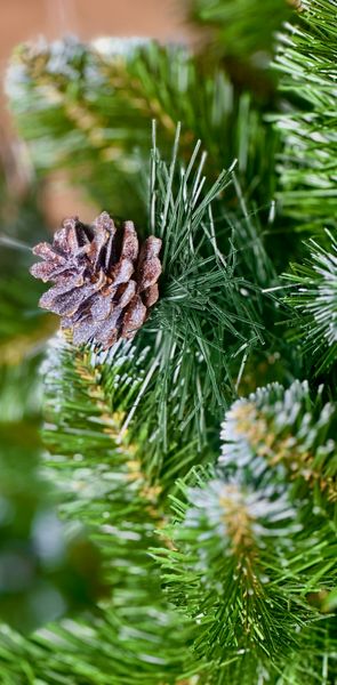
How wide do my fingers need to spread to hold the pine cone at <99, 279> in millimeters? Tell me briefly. The pine cone at <99, 279> measures 46mm across.
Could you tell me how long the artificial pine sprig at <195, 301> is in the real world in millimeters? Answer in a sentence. Physically, the artificial pine sprig at <195, 301> is about 119mm in length.
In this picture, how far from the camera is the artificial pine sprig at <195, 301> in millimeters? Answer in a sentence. The image puts the artificial pine sprig at <195, 301> at a depth of 405mm.
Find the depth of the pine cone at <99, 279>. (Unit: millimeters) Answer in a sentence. The pine cone at <99, 279> lies at roughly 402mm from the camera.
